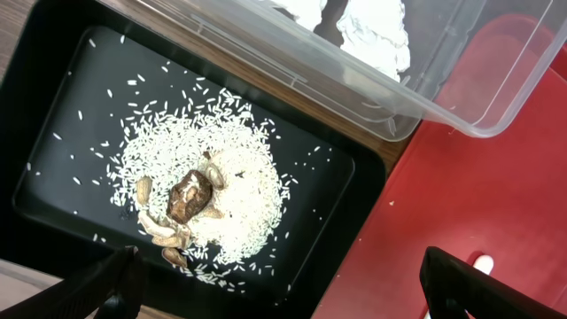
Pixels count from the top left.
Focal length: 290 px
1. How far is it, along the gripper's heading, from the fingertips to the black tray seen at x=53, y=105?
144 mm
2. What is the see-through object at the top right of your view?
A clear plastic container
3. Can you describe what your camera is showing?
A black tray holds scattered white rice with a brown lump and some peanut-like pieces on it, beside a clear plastic container with crumpled white material inside and a red surface on the right, with dark gripper fingers at the bottom edge.
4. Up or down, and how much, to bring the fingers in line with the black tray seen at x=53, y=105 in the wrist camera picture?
up by 14 mm
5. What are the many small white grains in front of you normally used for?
Cooking and eating
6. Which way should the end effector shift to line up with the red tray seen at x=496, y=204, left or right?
right
